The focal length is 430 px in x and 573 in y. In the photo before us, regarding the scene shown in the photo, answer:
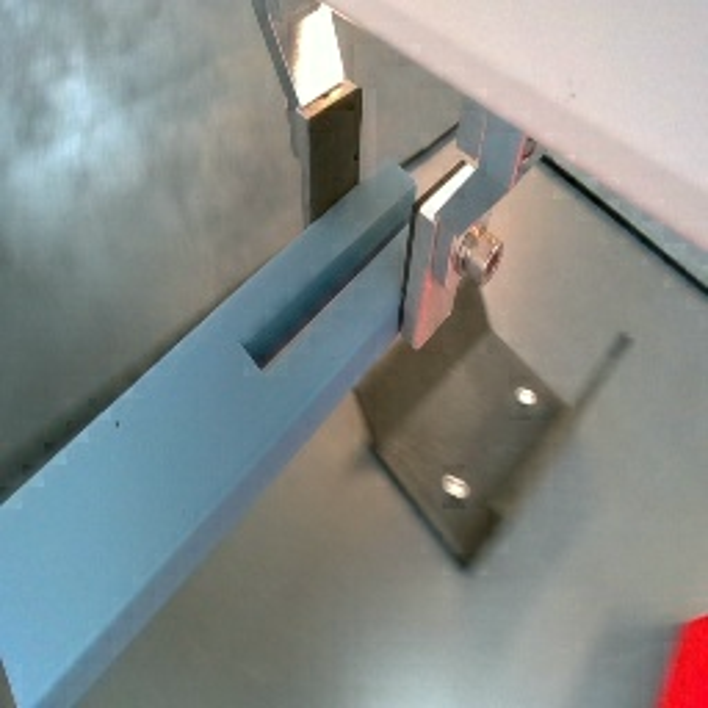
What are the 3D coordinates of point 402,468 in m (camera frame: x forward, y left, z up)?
(0.279, -0.037, -0.054)

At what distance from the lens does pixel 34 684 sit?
91 millimetres

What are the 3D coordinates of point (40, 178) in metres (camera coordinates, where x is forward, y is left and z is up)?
(0.274, 0.196, 0.086)

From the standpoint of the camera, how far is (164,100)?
30.9cm

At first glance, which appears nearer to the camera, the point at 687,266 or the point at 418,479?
the point at 418,479

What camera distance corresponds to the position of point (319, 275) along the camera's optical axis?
0.457 feet

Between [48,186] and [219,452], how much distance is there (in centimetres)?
25.0

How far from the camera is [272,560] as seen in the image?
25.9 centimetres

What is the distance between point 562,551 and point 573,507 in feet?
0.082

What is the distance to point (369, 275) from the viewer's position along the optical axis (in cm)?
13.9

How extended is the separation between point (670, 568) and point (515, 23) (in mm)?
296

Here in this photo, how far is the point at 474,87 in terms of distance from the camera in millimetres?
71

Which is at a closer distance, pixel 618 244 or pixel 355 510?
pixel 355 510

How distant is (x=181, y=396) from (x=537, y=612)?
9.03 inches

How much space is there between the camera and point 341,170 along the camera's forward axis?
0.148 meters

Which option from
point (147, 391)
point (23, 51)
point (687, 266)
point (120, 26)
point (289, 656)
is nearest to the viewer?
point (147, 391)

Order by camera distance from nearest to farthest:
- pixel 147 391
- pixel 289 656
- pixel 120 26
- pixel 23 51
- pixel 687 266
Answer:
pixel 147 391, pixel 289 656, pixel 23 51, pixel 120 26, pixel 687 266

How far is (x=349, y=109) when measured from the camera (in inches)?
5.46

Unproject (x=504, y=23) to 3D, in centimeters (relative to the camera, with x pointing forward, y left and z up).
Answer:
(6.5, -2.4, 3.8)

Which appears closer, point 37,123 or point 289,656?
point 289,656

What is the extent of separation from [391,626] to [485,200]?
0.648ft

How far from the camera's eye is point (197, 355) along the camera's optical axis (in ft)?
0.407

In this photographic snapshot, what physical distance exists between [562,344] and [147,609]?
0.320 metres
